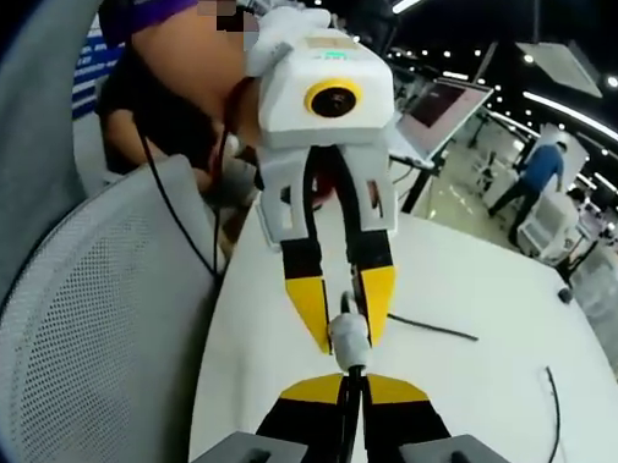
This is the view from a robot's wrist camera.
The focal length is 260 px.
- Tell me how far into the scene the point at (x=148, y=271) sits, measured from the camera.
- 0.210 meters.
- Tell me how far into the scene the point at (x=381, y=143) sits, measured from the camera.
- 0.163 meters.
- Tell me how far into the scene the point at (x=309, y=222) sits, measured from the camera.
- 0.157 meters.
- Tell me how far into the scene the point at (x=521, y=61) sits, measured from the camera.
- 2.470 meters.
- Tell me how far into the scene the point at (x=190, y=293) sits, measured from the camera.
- 0.274 meters.
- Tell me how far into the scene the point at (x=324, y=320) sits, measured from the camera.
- 0.138 meters.
